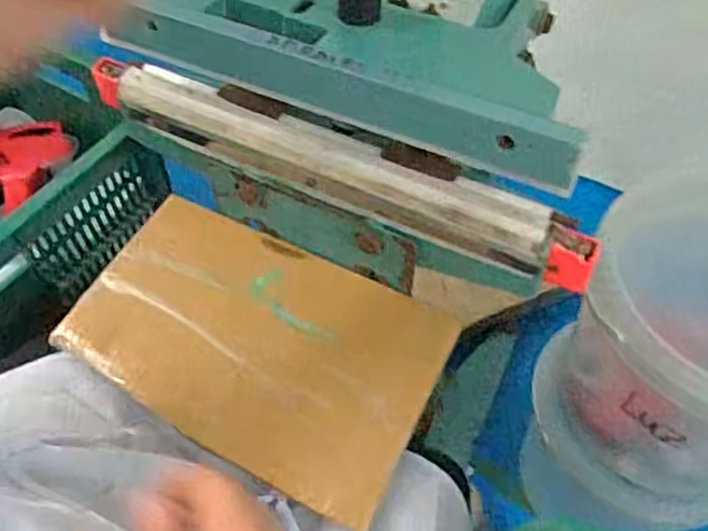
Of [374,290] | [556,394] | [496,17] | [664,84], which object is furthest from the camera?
[664,84]

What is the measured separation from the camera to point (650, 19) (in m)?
1.02

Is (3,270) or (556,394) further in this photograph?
(556,394)

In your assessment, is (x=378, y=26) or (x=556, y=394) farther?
(x=556, y=394)

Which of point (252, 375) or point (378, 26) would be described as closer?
point (378, 26)

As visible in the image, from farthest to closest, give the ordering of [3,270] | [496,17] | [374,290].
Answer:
1. [3,270]
2. [374,290]
3. [496,17]

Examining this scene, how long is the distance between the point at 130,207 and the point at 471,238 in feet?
1.47

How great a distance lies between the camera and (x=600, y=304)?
0.65m

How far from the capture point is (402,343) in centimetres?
53.1

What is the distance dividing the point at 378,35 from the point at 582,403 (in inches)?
22.18

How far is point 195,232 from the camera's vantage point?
23.76 inches

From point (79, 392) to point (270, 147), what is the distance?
22.8 cm

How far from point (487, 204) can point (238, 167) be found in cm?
20.6

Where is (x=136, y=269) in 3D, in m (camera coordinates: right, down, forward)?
(-0.182, 0.002, 0.580)

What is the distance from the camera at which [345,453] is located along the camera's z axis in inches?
19.57

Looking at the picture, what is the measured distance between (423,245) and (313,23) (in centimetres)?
18.1

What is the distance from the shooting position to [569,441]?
862 mm

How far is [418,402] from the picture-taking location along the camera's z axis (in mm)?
509

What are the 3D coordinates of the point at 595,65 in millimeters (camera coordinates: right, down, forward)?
(402, -333, 1097)

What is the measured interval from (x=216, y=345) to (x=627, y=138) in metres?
0.88

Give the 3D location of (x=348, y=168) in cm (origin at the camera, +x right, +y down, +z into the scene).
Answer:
(-0.4, -7.1, 49.1)

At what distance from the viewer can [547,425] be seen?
876mm

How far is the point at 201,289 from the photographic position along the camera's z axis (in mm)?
574
